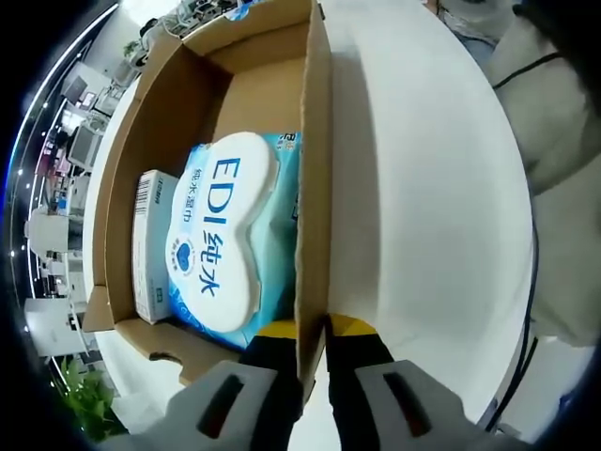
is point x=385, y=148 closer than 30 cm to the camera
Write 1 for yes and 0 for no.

1

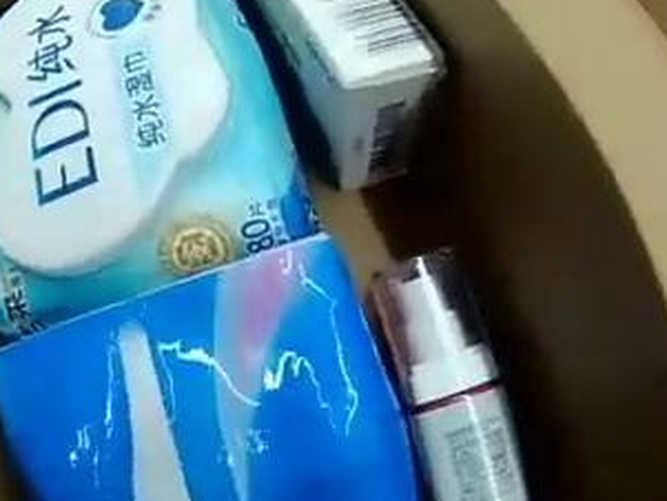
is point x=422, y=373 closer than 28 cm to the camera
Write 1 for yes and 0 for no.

1

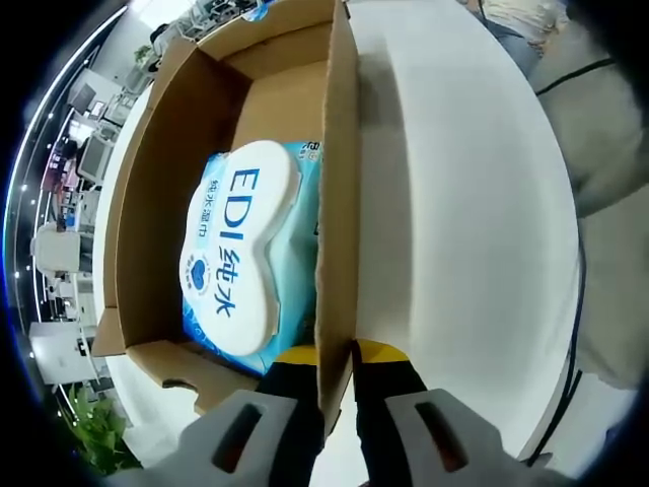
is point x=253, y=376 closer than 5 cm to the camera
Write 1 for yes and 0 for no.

0

